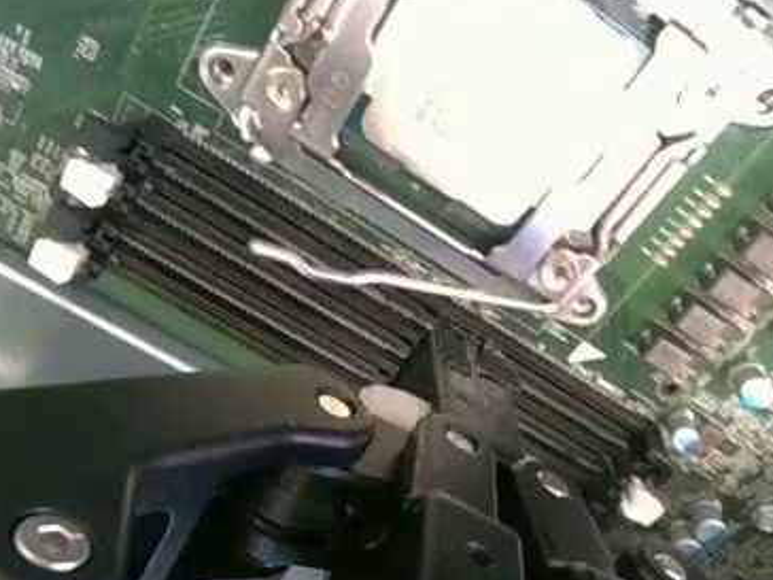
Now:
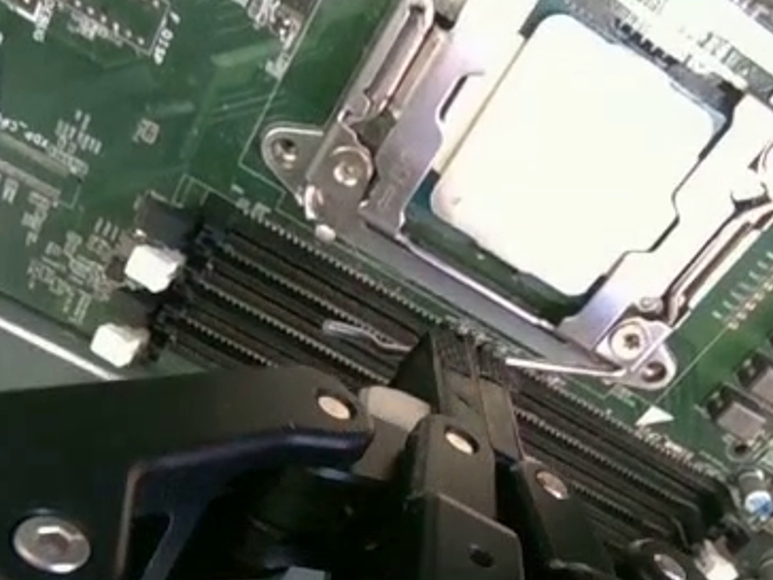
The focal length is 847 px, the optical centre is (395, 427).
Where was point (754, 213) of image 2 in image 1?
[681, 148]
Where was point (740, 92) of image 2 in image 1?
[664, 24]
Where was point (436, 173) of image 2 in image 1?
[367, 96]
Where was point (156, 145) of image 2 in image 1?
[96, 62]
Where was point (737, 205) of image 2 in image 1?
[664, 139]
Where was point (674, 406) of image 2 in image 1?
[605, 343]
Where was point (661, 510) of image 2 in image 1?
[593, 448]
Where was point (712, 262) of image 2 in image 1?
[640, 197]
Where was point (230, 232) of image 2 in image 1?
[166, 150]
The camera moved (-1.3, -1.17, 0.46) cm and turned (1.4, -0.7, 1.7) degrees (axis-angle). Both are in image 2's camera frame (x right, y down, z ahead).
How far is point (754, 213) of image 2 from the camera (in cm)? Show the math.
In image 1: (681, 148)
Lens distortion: small
With the camera's turn undone = (681, 148) rotated by (-1.4, 0.7, -1.7) degrees = (682, 161)
Parallax in x = 682 - 754 = -72 px
Pixels from centre = 682 - 395 = 287 px
Depth = (focal length * move right - pixels from centre * move ahead) / parallax = (847 * (-1.3) - 287 * 0.46) / (-72) = (-1101.1 - 132.02) / (-72) = -1233.12 / (-72) = 17.1 cm
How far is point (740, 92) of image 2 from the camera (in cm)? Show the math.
In image 1: (664, 24)
Lens distortion: small
With the camera's turn undone = (664, 24) rotated by (-1.4, 0.7, -1.7) degrees = (661, 40)
Parallax in x = 661 - 740 = -79 px
Pixels from centre = 661 - 395 = 266 px
Depth = (focal length * move right - pixels from centre * move ahead) / parallax = (847 * (-1.3) - 266 * 0.46) / (-79) = (-1101.1 - 122.36) / (-79) = -1223.46 / (-79) = 15.5 cm
